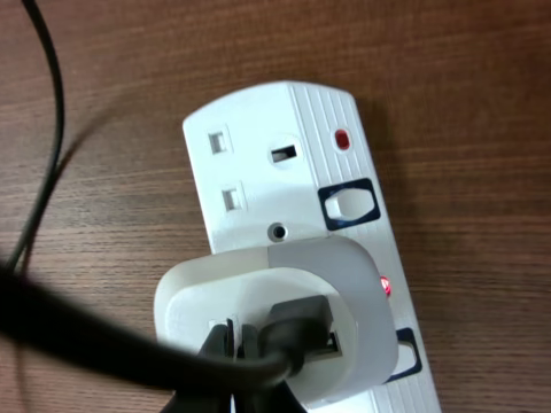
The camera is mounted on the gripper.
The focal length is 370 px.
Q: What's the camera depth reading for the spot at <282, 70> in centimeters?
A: 16.3
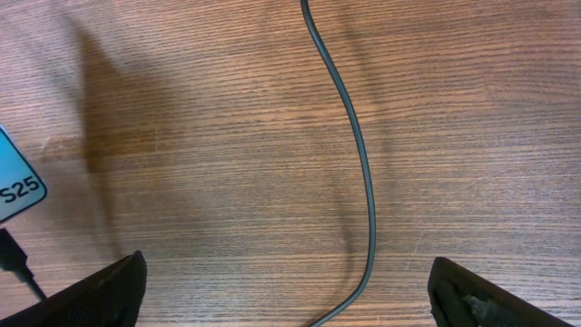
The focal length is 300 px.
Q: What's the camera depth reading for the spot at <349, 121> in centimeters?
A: 18.5
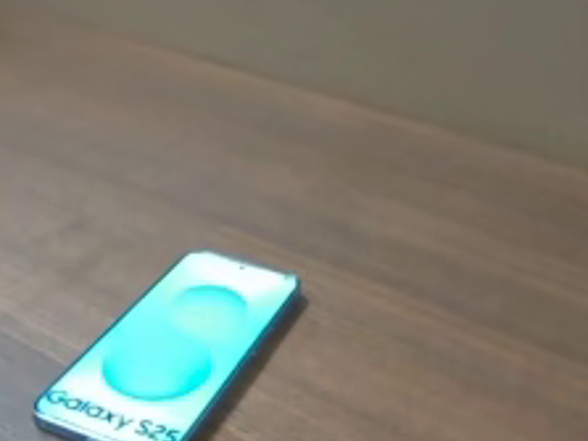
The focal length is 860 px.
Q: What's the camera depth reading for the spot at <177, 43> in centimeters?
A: 79.6
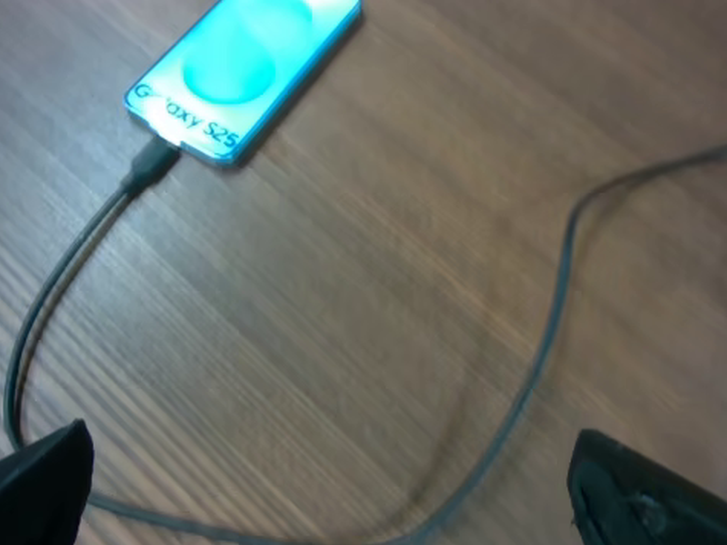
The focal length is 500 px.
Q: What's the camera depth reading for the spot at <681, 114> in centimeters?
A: 32.2
